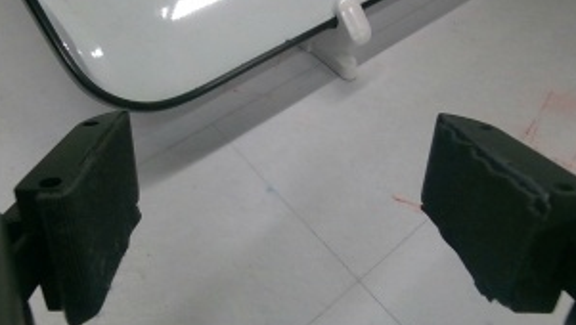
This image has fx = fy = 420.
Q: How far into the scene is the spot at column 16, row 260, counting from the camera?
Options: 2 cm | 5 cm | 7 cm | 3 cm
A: 7 cm
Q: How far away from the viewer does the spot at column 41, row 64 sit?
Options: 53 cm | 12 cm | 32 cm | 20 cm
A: 20 cm
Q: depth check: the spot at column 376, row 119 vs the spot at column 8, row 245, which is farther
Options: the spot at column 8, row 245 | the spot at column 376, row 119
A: the spot at column 376, row 119
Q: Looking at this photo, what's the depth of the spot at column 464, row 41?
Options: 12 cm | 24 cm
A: 24 cm
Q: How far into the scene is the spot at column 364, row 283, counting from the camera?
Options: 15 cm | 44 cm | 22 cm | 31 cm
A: 15 cm
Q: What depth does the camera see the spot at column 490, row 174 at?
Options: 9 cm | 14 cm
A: 9 cm
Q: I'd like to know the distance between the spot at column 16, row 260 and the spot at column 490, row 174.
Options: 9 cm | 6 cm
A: 9 cm
